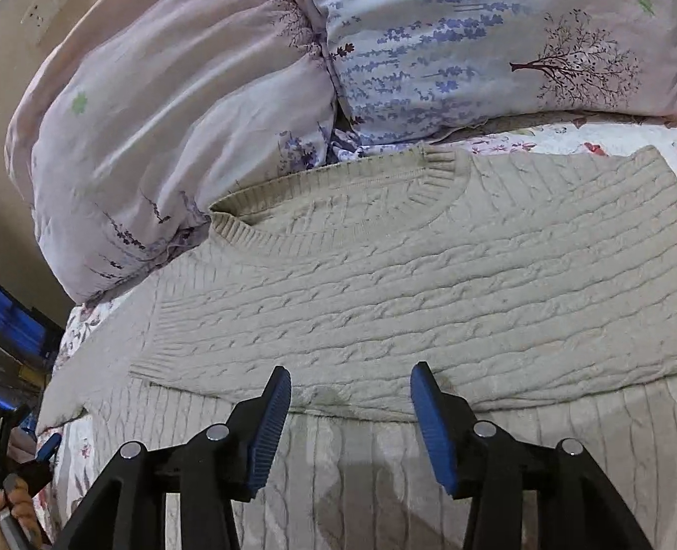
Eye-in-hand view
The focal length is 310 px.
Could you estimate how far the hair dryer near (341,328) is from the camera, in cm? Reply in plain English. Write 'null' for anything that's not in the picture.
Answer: null
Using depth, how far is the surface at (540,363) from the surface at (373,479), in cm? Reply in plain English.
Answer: About 8.7 cm, straight-line.
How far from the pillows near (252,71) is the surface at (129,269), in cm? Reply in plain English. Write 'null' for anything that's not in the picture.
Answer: 27.7 cm
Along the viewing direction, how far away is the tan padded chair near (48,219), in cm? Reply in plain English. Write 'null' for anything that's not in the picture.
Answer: null
